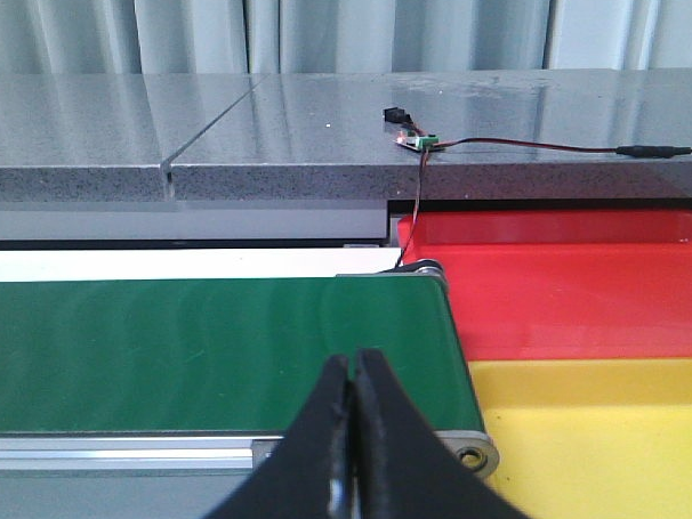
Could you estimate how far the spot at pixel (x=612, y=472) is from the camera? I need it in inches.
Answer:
12.9
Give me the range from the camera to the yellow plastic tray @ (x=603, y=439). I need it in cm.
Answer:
35.0
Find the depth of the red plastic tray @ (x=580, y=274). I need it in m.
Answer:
0.539
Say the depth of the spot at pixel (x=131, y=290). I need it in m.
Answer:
0.391
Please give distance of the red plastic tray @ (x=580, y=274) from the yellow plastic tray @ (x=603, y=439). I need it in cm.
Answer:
22.2
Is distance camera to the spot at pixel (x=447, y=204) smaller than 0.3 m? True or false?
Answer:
false
